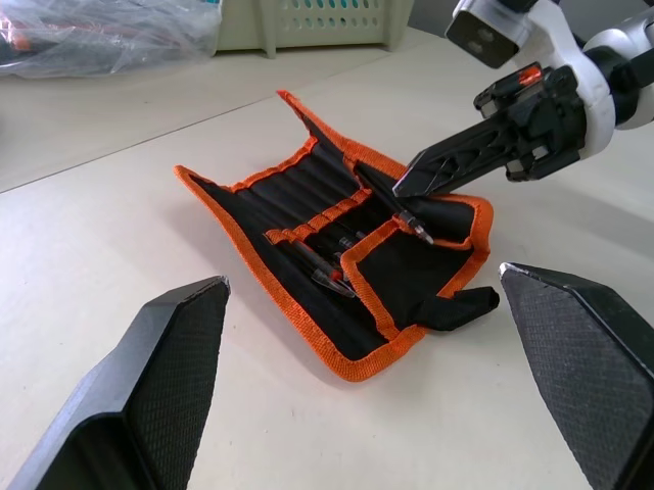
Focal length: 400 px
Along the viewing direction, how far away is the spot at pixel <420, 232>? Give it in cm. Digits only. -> 25.4
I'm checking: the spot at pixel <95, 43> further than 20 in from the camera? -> Nope.
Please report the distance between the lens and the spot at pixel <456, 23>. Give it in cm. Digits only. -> 23.1
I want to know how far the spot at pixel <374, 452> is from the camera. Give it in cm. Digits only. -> 16.9
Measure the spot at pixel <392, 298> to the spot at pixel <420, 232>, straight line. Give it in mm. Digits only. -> 51
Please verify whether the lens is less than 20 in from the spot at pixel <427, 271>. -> Yep.
